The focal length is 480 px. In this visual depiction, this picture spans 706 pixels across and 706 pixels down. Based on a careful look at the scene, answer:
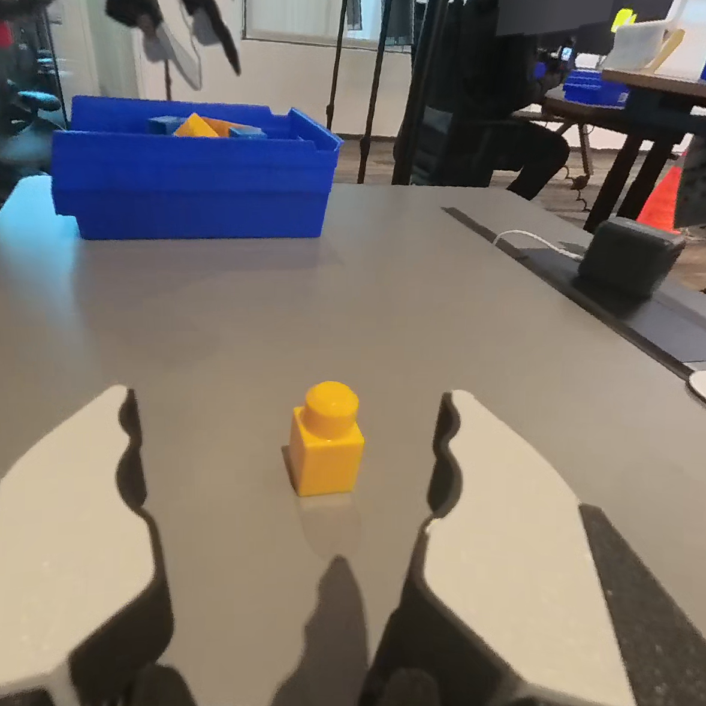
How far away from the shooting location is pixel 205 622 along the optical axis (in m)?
0.18

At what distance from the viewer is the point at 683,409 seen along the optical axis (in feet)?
1.28

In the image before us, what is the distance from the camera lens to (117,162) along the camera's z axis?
465mm

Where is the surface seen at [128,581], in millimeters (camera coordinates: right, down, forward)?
(-33, 34, 63)

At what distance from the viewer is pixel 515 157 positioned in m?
2.60

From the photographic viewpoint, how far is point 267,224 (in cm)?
56.2

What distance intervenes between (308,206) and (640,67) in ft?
9.35

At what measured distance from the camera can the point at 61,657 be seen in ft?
0.17

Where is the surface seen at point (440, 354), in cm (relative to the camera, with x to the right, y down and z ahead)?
(6.7, 0.7, 40.8)

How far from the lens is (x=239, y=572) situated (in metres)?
0.21

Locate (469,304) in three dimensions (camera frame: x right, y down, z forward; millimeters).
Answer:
(107, -40, 498)

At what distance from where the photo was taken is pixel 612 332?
1.598ft

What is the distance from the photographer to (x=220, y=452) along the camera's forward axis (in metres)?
0.27
